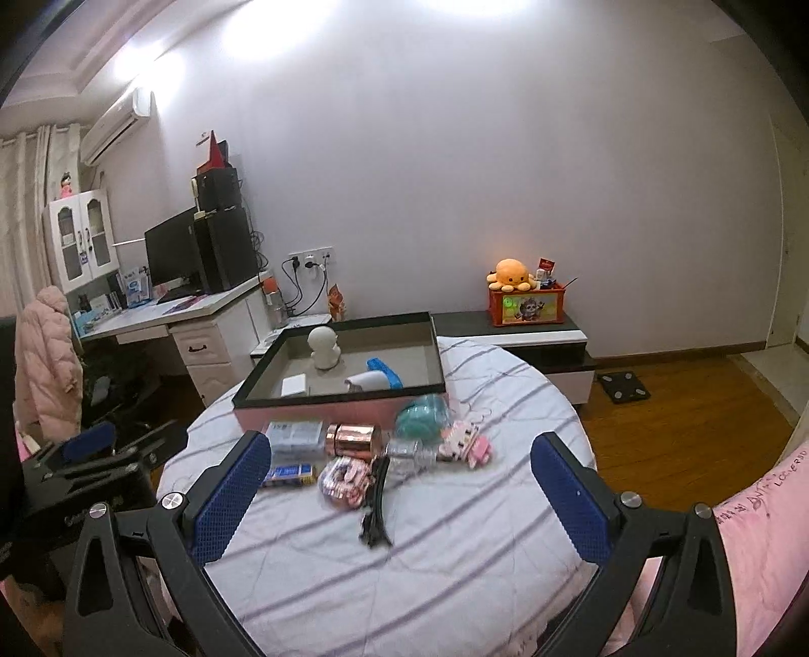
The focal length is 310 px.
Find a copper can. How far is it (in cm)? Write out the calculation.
Pixel: (358, 441)
Endpoints: (325, 441), (381, 443)
Apparent size = sqrt((381 - 325)^2 + (443 - 441)^2) = 56 px
Physical size ≈ 6.1 cm
Distance from the camera = focal length * physical size / apparent size = 310 * 6.1 / 56 = 33.8 cm
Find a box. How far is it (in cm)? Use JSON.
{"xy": [535, 307], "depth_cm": 124.3}
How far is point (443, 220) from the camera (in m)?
1.337
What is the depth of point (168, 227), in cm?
129.5
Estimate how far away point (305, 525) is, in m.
0.255
